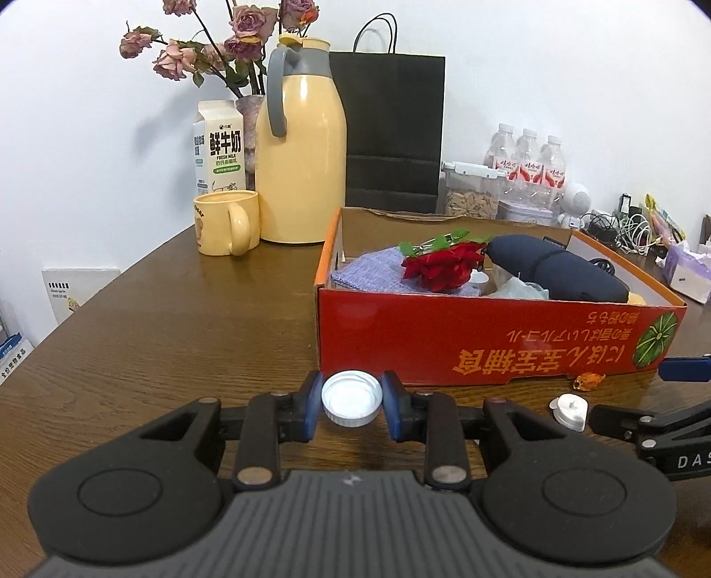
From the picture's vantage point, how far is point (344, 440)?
17.5 cm

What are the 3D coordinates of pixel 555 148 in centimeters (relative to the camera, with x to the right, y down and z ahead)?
(45.5, -33.3, 59.0)

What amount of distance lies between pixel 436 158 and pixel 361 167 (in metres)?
0.135

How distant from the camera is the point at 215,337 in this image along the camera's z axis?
0.852ft

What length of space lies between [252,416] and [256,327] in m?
0.202

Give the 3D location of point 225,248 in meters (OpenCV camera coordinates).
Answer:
(-0.172, -0.066, 0.421)

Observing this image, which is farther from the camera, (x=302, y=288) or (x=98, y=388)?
(x=302, y=288)

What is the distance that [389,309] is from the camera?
0.182 metres

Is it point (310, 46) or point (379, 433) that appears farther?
point (310, 46)

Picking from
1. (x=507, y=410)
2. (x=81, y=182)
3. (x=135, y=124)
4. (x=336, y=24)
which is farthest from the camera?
(x=81, y=182)

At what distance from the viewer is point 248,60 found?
16.64 inches

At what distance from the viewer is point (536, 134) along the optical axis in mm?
587

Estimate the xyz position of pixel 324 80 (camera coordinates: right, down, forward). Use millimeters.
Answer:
(-40, -309, 401)

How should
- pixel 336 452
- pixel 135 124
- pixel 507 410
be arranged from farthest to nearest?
pixel 135 124 > pixel 336 452 > pixel 507 410

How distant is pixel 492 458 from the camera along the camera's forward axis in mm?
78

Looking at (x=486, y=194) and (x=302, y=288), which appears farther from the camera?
(x=486, y=194)

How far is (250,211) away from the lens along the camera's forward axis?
0.428m

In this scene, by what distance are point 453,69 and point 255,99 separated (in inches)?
16.12

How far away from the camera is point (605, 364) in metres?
0.206

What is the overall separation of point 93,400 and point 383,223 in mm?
347

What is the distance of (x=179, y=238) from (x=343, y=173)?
11.56 inches

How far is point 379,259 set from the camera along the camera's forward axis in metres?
0.261

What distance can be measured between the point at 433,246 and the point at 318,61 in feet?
1.173
